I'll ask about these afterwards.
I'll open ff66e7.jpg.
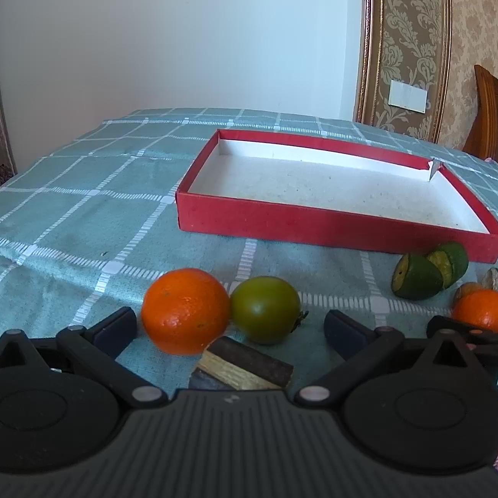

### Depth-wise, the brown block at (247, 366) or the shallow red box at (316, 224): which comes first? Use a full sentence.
Between the brown block at (247, 366) and the shallow red box at (316, 224), the lens is nearest to the brown block.

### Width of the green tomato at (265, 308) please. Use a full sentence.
Edge to edge, the green tomato at (265, 308) spans 35 millimeters.

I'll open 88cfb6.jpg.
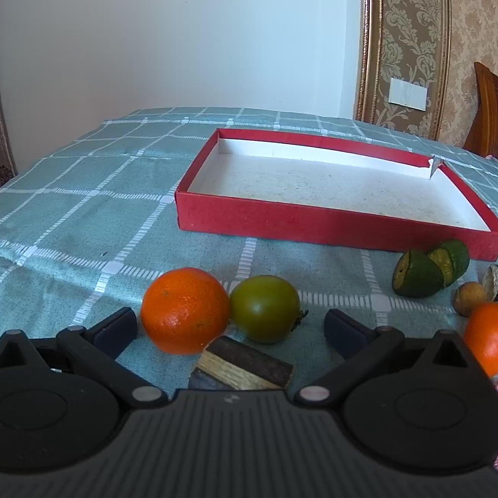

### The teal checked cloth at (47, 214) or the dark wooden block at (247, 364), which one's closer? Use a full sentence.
Looking at the dark wooden block at (247, 364) and the teal checked cloth at (47, 214), what sits nearer the lens is the dark wooden block.

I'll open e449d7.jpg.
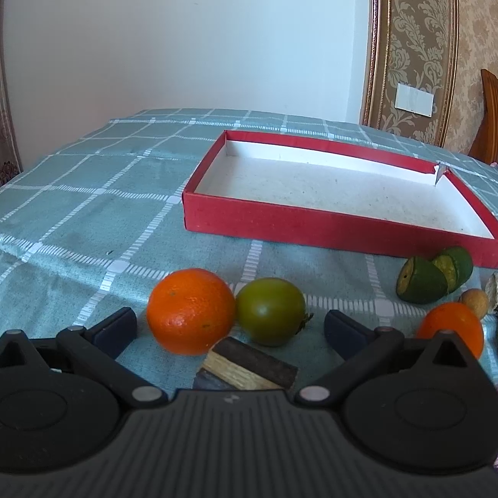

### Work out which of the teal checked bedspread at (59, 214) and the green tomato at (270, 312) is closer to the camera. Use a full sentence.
Checking the teal checked bedspread at (59, 214) against the green tomato at (270, 312), the one with less depth is the green tomato.

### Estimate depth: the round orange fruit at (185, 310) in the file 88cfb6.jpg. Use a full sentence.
The estimated depth of the round orange fruit at (185, 310) in the file 88cfb6.jpg from the camera is 121 millimeters.

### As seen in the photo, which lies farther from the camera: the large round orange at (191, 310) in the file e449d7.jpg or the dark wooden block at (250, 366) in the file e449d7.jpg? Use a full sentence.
From the camera's viewpoint, the farther of the large round orange at (191, 310) in the file e449d7.jpg and the dark wooden block at (250, 366) in the file e449d7.jpg is the large round orange.

